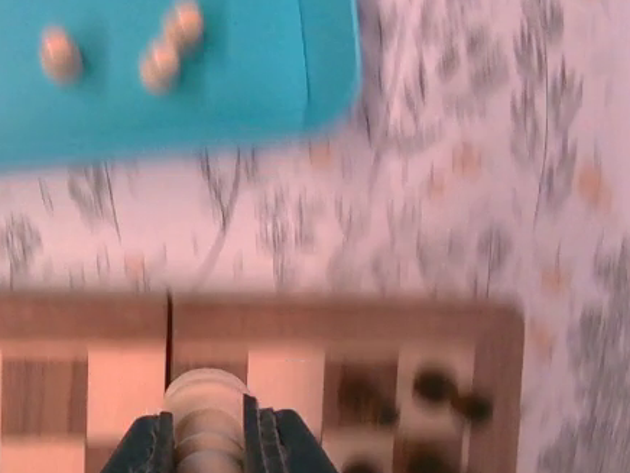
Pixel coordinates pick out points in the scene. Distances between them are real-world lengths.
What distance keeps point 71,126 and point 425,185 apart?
0.494 feet

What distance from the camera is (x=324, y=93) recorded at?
23.7 centimetres

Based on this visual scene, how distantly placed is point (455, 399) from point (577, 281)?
0.325 ft

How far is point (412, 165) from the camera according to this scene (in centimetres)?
27.7

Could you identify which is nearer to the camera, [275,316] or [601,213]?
[275,316]

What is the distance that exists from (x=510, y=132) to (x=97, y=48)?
18.2cm

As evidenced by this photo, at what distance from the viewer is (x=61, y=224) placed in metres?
0.228

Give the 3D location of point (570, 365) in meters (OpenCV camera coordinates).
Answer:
(0.114, 0.059, 0.307)

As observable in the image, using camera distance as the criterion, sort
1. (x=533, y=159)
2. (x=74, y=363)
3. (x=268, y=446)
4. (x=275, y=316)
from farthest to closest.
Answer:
(x=533, y=159), (x=275, y=316), (x=74, y=363), (x=268, y=446)

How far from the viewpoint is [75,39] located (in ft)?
0.737

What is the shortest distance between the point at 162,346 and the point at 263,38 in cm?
12.8

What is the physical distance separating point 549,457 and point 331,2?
225mm

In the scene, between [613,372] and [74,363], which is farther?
[613,372]

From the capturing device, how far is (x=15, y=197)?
0.221 m

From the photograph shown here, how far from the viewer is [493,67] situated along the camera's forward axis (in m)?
0.288

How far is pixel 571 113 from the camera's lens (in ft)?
0.991

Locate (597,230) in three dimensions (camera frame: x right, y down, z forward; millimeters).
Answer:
(126, -3, 309)

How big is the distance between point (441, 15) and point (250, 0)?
85 millimetres

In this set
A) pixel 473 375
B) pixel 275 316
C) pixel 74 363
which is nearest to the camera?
pixel 74 363

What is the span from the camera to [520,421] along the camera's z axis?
0.889 feet

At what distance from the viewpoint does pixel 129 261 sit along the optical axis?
23.7cm

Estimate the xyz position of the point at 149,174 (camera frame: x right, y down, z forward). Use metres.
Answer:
(-0.066, -0.025, 0.239)

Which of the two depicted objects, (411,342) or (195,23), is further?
(411,342)
